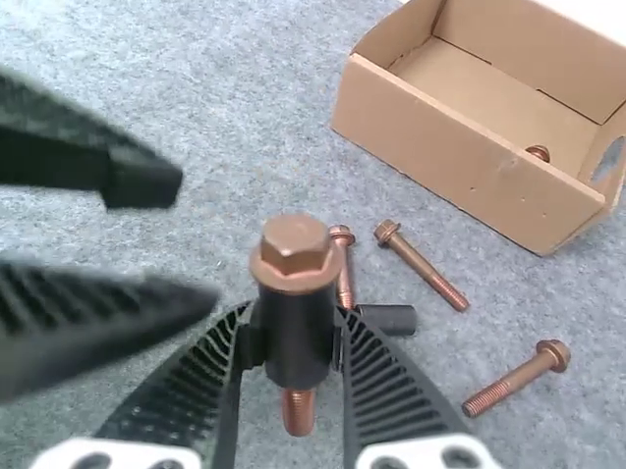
**Between the spare black sleeve at (387, 319) and the copper hex-head bolt at (290, 252), which is at greater depth?**
the spare black sleeve

**Looking at this photo, what's the depth of the short black cylindrical sleeve at (292, 356)?**
4.2 inches

**Next: depth of the spot at (598, 291) minus depth of the spot at (44, 298).**
9.3 inches

